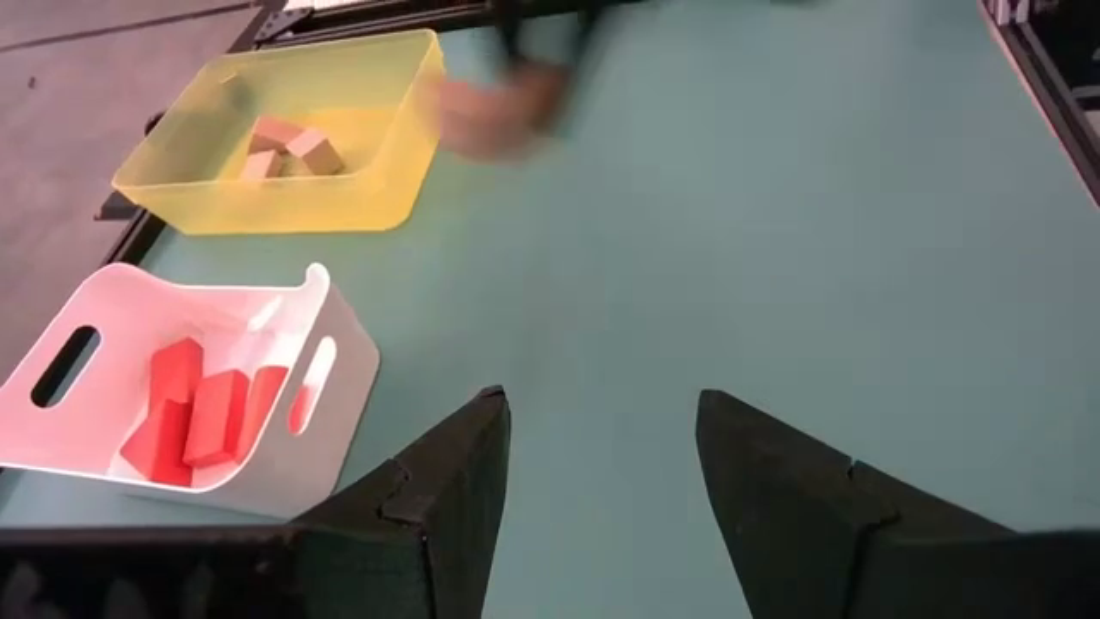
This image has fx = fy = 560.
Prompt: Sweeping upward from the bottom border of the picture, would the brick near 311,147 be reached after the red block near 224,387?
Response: yes

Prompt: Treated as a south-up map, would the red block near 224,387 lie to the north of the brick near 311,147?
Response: yes

